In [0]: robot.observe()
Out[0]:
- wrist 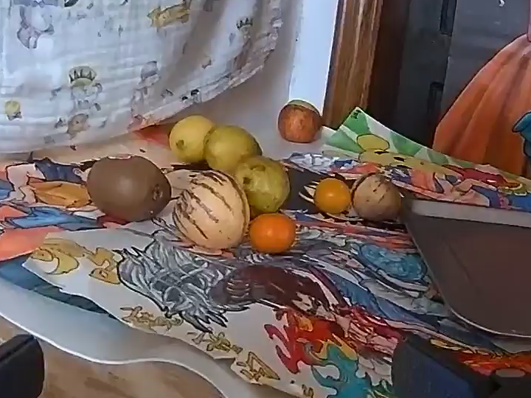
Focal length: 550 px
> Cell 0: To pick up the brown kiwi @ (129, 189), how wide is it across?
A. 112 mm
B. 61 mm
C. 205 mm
B
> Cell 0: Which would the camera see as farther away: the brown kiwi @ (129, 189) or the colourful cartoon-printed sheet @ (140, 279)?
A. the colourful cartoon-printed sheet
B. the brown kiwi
B
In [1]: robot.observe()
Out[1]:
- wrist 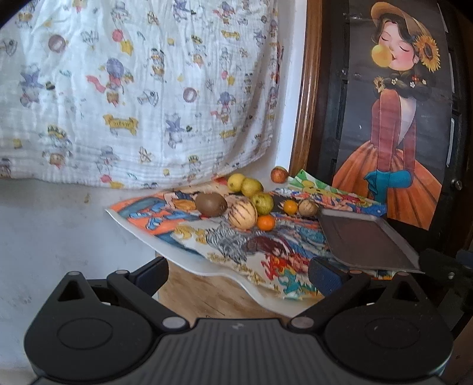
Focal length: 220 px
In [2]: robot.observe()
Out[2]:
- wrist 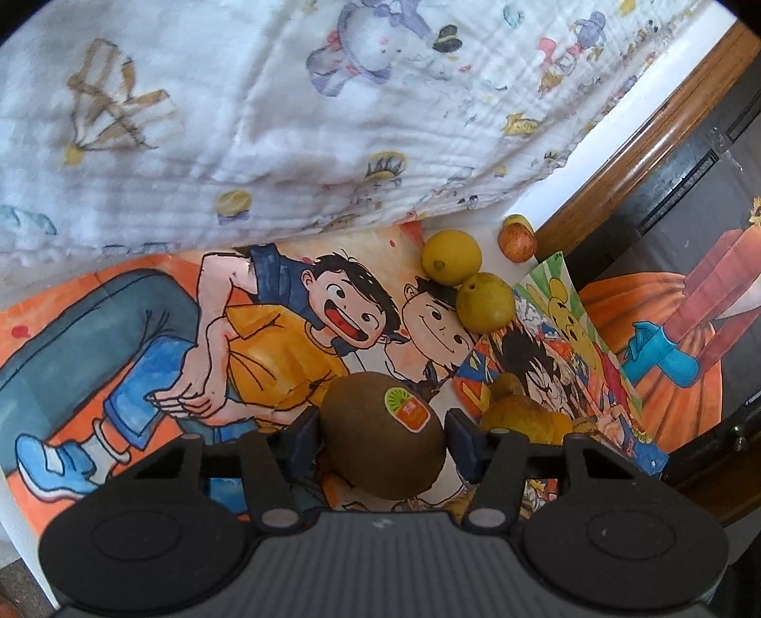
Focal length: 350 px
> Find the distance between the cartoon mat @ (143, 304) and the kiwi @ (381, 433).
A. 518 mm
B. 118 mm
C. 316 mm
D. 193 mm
B
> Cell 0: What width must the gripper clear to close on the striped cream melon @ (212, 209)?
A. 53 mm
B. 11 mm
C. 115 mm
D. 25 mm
A
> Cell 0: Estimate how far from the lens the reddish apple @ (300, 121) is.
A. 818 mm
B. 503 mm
A
